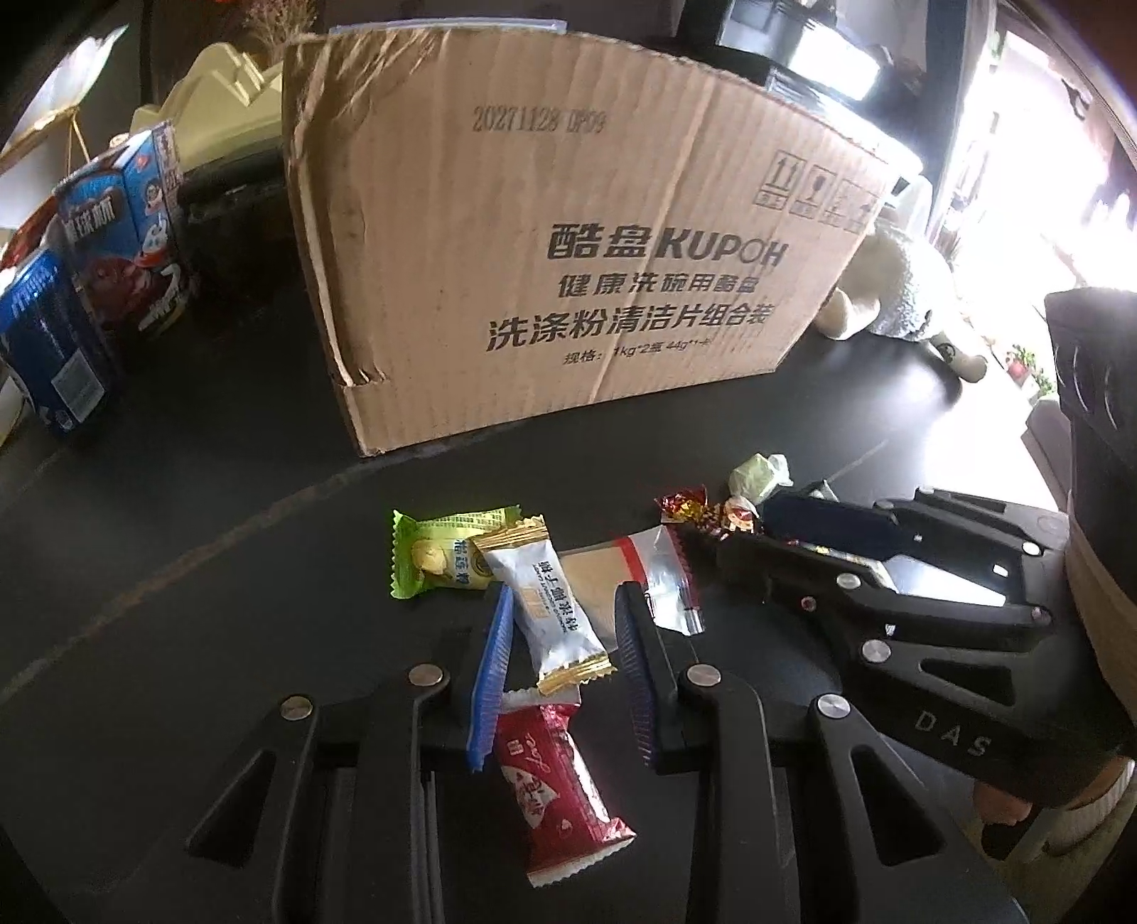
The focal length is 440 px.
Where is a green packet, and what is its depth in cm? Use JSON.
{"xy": [432, 553], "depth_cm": 13.6}
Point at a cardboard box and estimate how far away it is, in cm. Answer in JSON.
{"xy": [534, 222], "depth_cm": 10.2}
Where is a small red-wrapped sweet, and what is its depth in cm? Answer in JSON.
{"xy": [574, 832], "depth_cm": 9.4}
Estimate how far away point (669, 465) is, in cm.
18.9
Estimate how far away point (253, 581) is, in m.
0.130
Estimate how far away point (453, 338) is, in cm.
12.8
